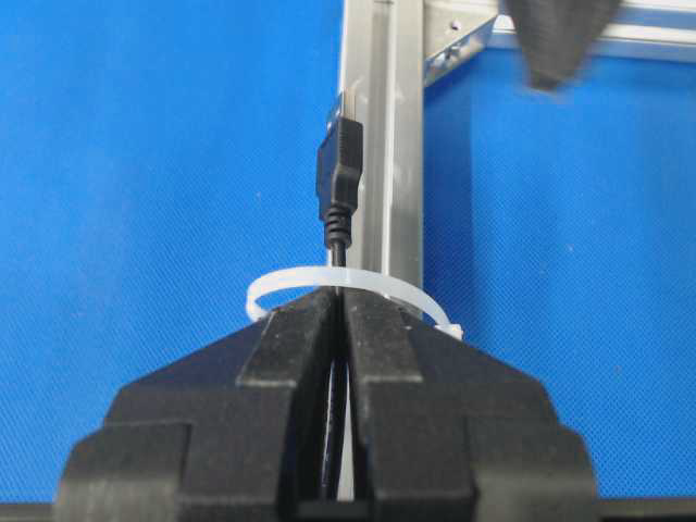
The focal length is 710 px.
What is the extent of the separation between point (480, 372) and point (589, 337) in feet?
0.488

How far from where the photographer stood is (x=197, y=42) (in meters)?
0.282

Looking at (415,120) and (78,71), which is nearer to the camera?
(415,120)

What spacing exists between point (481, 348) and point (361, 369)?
136mm

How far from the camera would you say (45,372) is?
0.726 ft

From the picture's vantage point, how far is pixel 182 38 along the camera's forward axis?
283 mm

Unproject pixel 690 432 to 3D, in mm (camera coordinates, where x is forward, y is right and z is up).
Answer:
(223, 110, -51)

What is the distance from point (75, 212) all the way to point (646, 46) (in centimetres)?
22.6

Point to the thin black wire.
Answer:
(338,179)

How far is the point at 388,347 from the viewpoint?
113mm

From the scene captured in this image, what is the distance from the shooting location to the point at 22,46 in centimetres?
27.7

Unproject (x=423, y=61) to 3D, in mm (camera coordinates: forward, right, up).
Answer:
(250, 28, 74)

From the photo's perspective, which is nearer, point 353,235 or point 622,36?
point 353,235

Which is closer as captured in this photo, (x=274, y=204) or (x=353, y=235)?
(x=353, y=235)

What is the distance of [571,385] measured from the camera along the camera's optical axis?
0.747 ft

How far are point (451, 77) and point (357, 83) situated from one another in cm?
5.7

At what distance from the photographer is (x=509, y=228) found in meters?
0.251

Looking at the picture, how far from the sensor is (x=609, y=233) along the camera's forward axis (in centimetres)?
25.3
